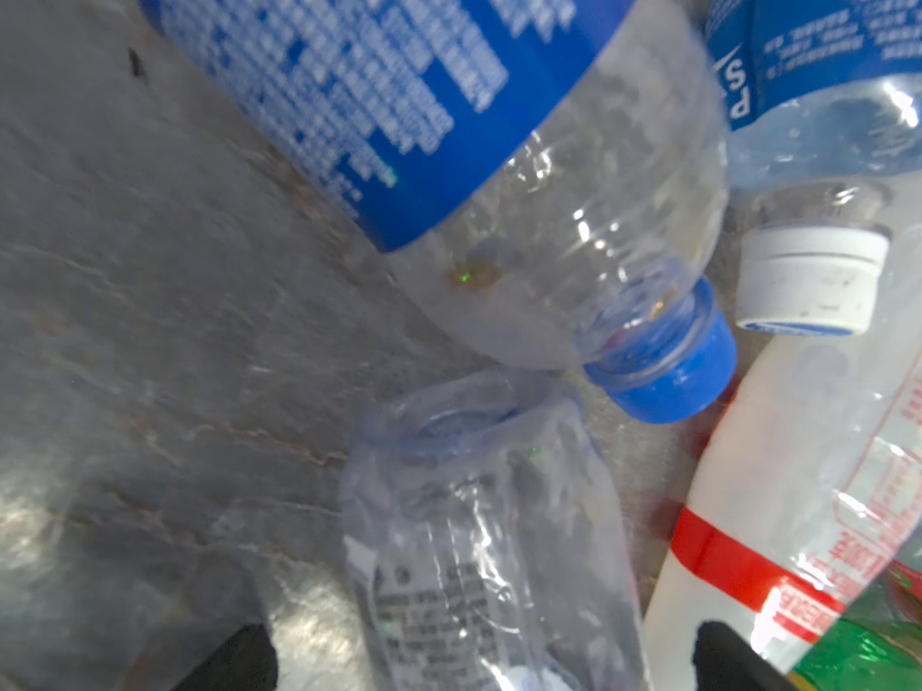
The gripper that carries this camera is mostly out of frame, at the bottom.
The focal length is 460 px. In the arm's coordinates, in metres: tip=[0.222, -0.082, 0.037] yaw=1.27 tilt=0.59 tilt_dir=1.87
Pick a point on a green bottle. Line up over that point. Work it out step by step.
Green bottle: at (907, 689)
Going straight down, the gripper lands at: (471, 658)
Offset right in the image ≈ 0.157 m
Offset up in the image ≈ -0.055 m
Image right, in the arm's axes = (cos(yaw), sin(yaw)) = (cos(1.27), sin(1.27)) = (0.296, 0.955)
Image up, in the arm's axes = (-sin(yaw), cos(yaw)) = (-0.955, 0.296)
Move = offset right × image right + offset up × image up = 0.157 × (0.296, 0.955) + (-0.055) × (-0.955, 0.296) = (0.099, 0.134) m
New position = tip + move = (0.222, -0.082) + (0.099, 0.134) = (0.321, 0.052) m
Length of the move = √(0.099² + 0.134²) = 0.167 m
Lined up already (within 0.02 m)? 0.167 ≥ 0.02, so no
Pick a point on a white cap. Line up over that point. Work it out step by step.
White cap: at (811, 269)
Going straight down, the gripper lands at: (471, 658)
Offset right in the image ≈ 0.084 m
Offset up in the image ≈ 0.074 m
Image right, in the arm's axes = (cos(yaw), sin(yaw)) = (cos(1.27), sin(1.27)) = (0.296, 0.955)
Image up, in the arm's axes = (-sin(yaw), cos(yaw)) = (-0.955, 0.296)
Move = offset right × image right + offset up × image up = 0.084 × (0.296, 0.955) + 0.074 × (-0.955, 0.296) = (-0.046, 0.102) m
New position = tip + move = (0.222, -0.082) + (-0.046, 0.102) = (0.176, 0.020) m
Length of the move = √((-0.046)² + 0.102²) = 0.112 m
Lined up already (within 0.02 m)? 0.112 ≥ 0.02, so no
